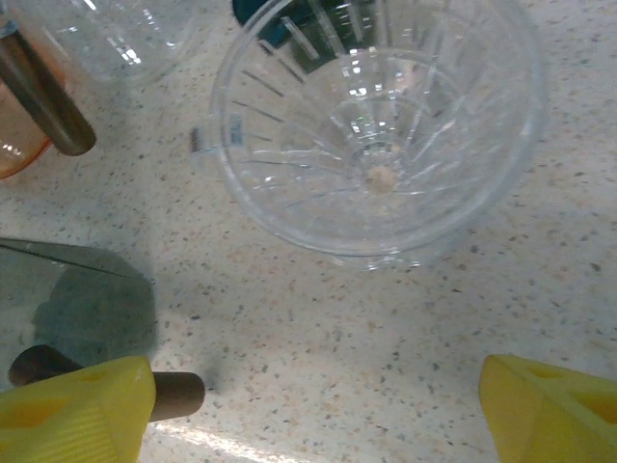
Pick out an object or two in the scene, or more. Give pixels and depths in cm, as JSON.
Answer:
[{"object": "short brown cylinder", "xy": [174, 395], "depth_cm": 16.3}]

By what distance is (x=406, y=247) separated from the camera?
10.7 cm

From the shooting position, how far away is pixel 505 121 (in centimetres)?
11.3

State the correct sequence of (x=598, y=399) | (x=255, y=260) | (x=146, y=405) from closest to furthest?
(x=598, y=399), (x=146, y=405), (x=255, y=260)

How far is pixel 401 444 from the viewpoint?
0.17 meters

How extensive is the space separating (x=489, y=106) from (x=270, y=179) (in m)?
0.08

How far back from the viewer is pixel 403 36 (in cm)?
14.0

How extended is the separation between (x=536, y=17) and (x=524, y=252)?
125 millimetres

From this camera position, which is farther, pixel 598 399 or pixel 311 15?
pixel 311 15

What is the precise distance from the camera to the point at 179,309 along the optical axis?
0.21 m

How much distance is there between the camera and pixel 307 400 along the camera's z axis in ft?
0.60

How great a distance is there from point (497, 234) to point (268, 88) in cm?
12.3

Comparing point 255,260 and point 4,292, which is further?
point 4,292

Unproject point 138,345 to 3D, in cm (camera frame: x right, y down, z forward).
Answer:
(-9.7, 6.2, 21.2)

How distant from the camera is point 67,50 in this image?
28.0 centimetres

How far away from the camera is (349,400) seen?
178 mm

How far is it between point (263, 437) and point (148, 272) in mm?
112

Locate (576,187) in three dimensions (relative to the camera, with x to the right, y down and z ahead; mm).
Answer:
(124, -22, 174)
